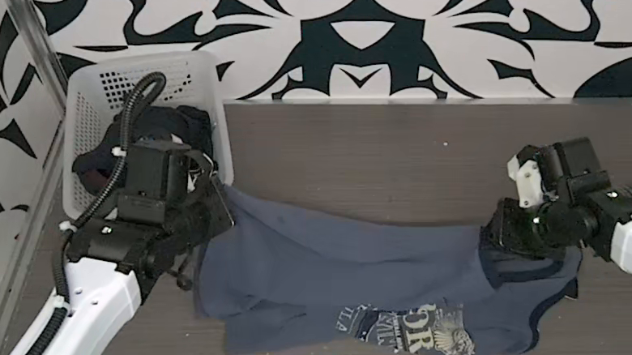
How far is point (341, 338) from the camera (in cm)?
91.2
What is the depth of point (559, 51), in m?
1.189
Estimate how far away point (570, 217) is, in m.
0.650
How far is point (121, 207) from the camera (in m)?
0.620
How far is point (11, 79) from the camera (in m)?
1.083
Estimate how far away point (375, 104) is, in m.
1.265
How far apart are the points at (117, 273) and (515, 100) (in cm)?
95.3
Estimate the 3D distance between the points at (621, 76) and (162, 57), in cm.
90.4
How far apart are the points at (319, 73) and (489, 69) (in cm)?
34.0
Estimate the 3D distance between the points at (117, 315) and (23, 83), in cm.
75.5
